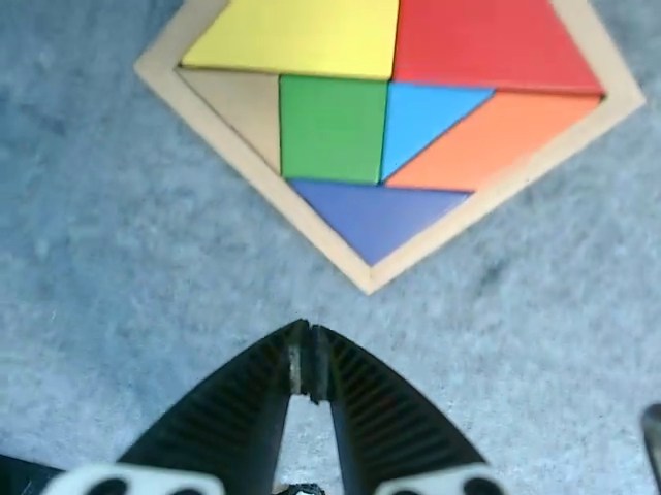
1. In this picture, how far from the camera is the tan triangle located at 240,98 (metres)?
About 0.158 metres.
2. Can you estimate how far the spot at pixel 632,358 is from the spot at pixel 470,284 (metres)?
Approximately 0.087 metres.
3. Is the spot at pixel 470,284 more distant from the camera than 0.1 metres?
Yes
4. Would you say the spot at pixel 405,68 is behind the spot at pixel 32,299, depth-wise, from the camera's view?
No
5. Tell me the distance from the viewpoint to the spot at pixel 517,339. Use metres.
It's roughly 0.212 metres from the lens.
